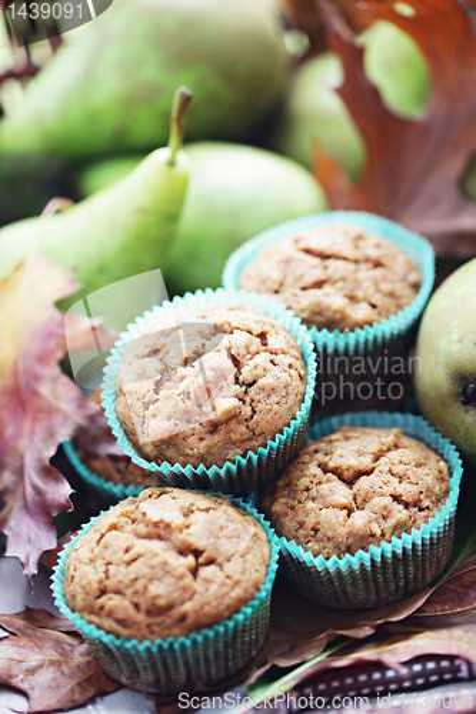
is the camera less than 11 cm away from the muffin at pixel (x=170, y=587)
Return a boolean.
false
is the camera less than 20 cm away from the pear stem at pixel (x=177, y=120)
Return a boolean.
false
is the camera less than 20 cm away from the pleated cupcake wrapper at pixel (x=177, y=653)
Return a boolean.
false
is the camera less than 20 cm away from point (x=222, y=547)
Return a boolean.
false
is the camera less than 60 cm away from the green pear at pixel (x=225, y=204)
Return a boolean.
true
